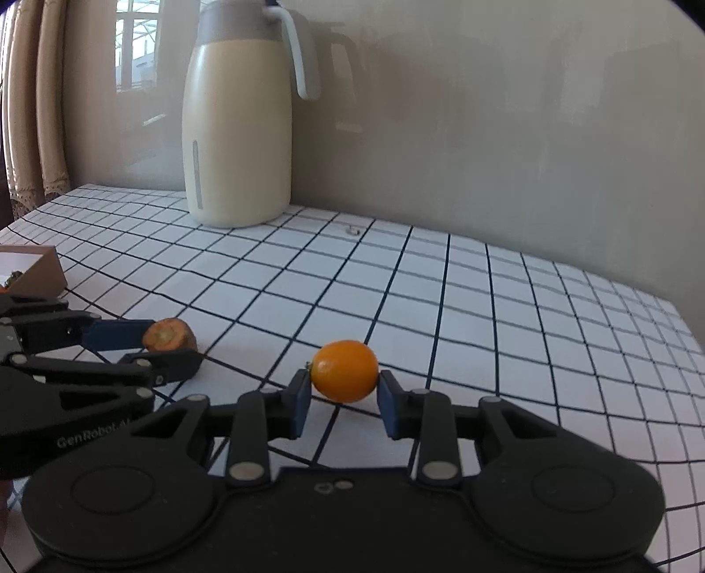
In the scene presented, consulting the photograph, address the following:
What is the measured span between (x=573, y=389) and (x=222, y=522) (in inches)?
9.63

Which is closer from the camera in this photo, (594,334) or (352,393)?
(352,393)

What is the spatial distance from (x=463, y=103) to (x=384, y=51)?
11.3 cm

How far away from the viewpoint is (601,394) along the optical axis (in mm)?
188

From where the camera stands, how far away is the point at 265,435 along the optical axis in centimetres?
7.2

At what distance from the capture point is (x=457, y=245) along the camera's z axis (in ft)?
1.203

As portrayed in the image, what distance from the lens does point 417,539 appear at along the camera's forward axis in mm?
41

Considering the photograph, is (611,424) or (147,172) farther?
(147,172)

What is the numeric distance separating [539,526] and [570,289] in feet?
1.166

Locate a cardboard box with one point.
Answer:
(38, 269)

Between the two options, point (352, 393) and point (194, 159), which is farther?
point (194, 159)

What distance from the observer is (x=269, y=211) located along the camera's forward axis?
370 millimetres

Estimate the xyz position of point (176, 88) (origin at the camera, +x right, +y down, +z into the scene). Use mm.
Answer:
(-273, -342, 398)

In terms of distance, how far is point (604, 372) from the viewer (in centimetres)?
20.7

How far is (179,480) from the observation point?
0.161 ft

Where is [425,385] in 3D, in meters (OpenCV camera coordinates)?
(0.051, 0.054, 0.199)

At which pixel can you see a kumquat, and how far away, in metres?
(345, 371), 0.139 metres

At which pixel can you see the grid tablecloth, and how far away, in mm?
(485, 309), 269 mm

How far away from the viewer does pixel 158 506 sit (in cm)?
4.1

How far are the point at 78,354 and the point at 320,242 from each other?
0.854 feet
